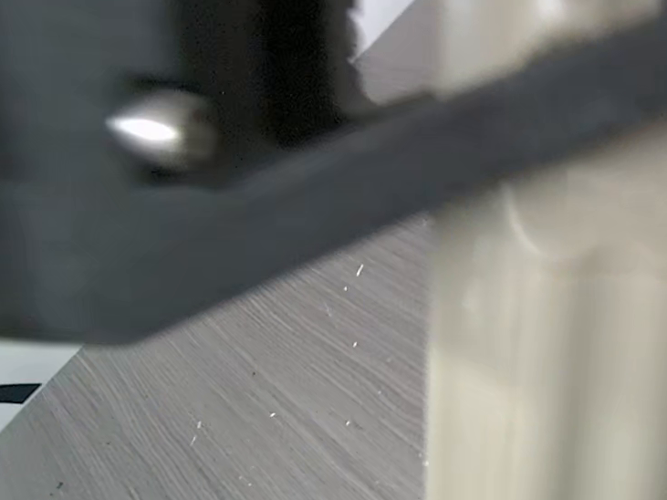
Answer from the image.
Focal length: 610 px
### camera to the spot at pixel [287, 473] distance pls
A rough figure will do.
0.44 metres

### Compute the depth of the spot at pixel [547, 308] in camera coordinates. A rough figure will do.
0.08 metres

### Which is more close to camera, the spot at pixel [475, 453] or the spot at pixel [282, 499]?
the spot at pixel [475, 453]

### At what distance from the camera does the spot at pixel [574, 231] appear? A rough figure will do.
0.07 metres

